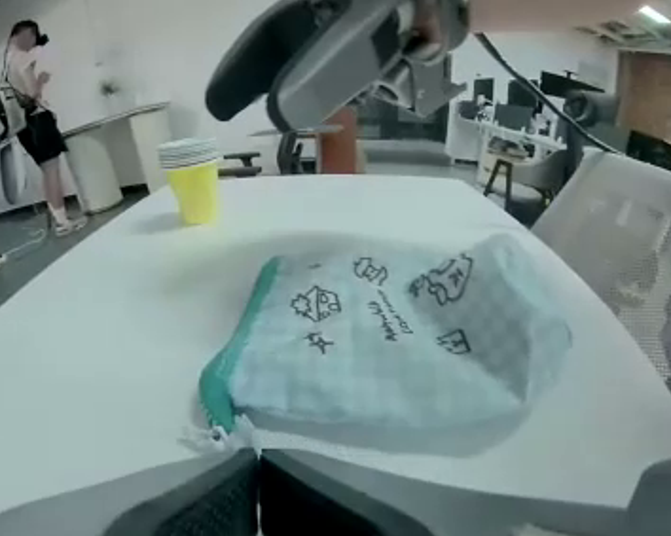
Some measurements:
* **the spot at pixel (124,124) camera range:** 2056 mm
* **closer: the spot at pixel (234,305) or the spot at pixel (12,118):** the spot at pixel (234,305)
* **depth at the spot at pixel (101,366):** 135 mm
* **farther from lens, the spot at pixel (171,296) or the spot at pixel (349,453):** the spot at pixel (171,296)
